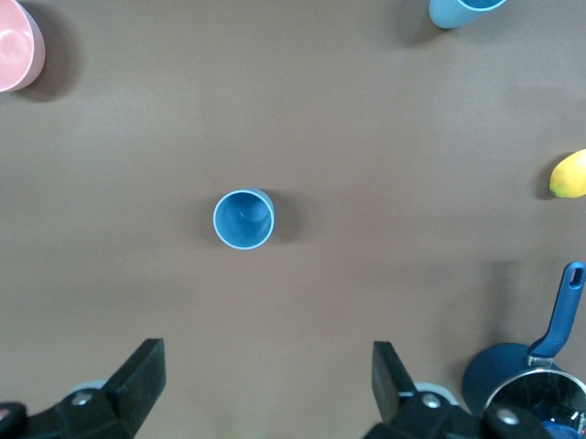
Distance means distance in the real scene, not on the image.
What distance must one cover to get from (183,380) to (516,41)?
0.76 metres

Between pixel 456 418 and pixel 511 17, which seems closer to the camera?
pixel 456 418

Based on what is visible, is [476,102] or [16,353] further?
[16,353]

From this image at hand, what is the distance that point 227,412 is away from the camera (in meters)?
0.65

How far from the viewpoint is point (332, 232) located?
1.860ft

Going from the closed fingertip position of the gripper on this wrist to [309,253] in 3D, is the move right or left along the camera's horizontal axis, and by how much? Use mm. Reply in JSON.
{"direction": "right", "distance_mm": 34}

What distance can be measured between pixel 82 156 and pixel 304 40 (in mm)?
382

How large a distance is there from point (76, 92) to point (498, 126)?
2.083 ft

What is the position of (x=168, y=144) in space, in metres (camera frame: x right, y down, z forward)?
(-0.195, -0.117, 0.541)

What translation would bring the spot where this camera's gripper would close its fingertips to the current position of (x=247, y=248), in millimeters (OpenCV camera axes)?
(-51, -24, 299)

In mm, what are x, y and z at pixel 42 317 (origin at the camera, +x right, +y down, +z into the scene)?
(-440, 169, 610)

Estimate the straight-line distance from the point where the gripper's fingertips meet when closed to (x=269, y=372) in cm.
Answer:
50.8

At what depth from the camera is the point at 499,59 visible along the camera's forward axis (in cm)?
50.6

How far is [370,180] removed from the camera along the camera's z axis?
0.55 meters

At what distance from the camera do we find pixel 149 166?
549mm

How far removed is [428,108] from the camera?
522 millimetres

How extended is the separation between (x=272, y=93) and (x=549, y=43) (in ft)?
1.32

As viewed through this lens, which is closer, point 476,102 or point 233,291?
point 476,102

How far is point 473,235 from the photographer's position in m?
0.56

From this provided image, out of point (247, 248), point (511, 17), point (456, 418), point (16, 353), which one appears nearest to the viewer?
point (456, 418)

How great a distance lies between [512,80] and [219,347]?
2.063 feet

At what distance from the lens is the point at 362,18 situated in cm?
49.8

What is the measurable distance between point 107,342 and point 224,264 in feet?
0.85

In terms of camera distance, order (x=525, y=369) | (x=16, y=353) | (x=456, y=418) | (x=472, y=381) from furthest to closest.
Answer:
(x=16, y=353) → (x=472, y=381) → (x=525, y=369) → (x=456, y=418)

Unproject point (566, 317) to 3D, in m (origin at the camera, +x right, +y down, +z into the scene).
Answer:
(0.382, 0.137, 0.494)

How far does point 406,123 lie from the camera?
52.8 cm

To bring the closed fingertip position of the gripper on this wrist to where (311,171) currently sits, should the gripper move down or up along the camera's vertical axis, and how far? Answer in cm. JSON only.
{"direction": "up", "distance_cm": 13.6}
